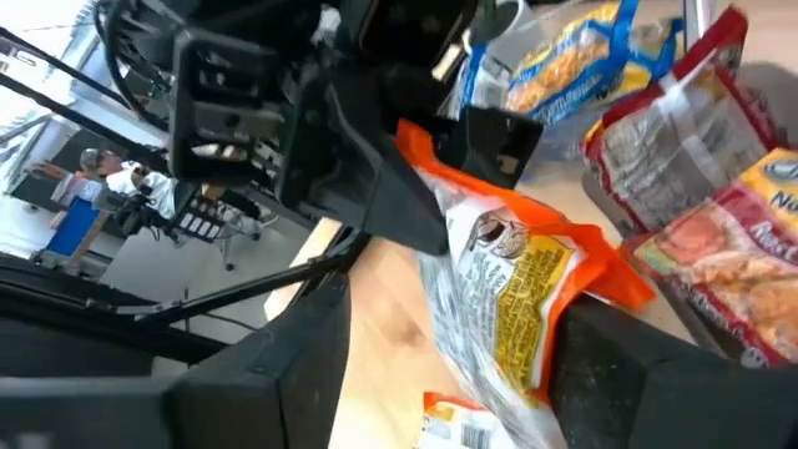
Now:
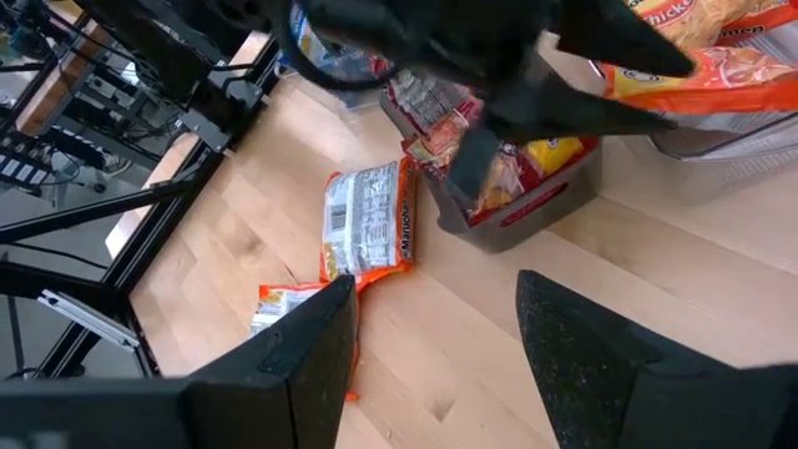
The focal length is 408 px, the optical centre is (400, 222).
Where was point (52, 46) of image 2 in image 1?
hidden
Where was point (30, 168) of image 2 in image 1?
[208, 225]
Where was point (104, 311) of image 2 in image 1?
hidden
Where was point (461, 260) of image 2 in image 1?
hidden
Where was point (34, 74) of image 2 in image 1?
[216, 146]
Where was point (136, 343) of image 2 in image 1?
hidden
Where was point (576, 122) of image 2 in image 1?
moved
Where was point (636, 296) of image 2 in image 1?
out of view
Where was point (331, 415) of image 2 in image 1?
on the gripper
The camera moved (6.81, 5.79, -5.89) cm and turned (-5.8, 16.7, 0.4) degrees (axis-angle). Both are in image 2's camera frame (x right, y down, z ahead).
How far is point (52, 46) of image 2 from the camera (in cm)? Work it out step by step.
Same point in image 1: hidden, so can't triangulate
Depth by eye ≈ 150.5 cm
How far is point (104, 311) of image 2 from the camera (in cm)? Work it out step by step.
Same point in image 1: hidden, so can't triangulate
Depth by eye ≈ 64.2 cm
